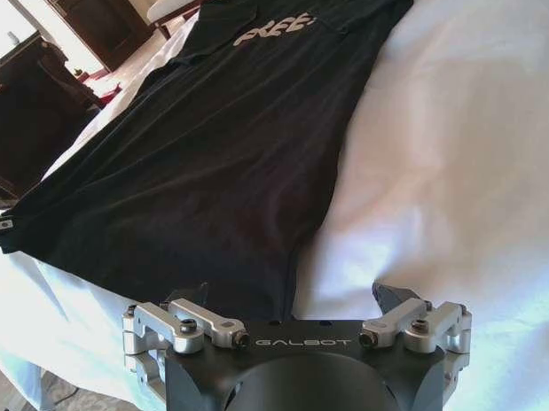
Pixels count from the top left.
> From this vantage point, how far off is the point at 26,141 (centimeters)? Number only.
286.1
> Is the point at 191,239 nearer than 68 cm to the camera or not? Answer yes or no.
Yes.
> Estimate the distance from the camera to the point at 329,78. (in centimeters) Number only.
36.8
